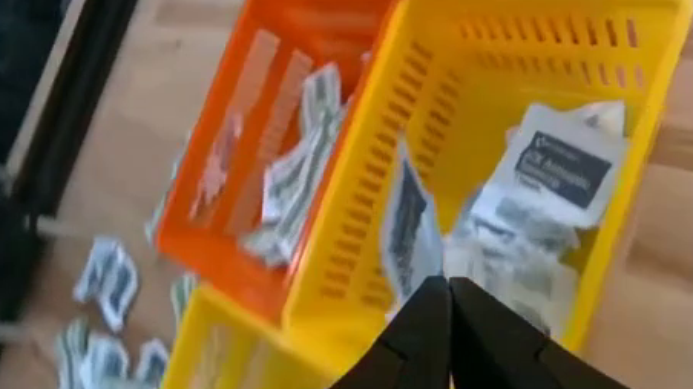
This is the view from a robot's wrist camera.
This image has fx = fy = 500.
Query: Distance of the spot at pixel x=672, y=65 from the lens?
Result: 131 millimeters
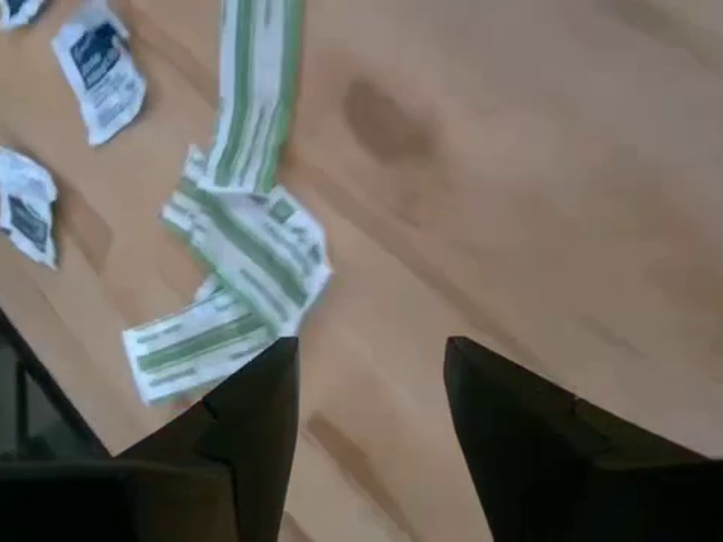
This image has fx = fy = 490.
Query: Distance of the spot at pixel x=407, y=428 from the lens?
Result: 166 millimeters
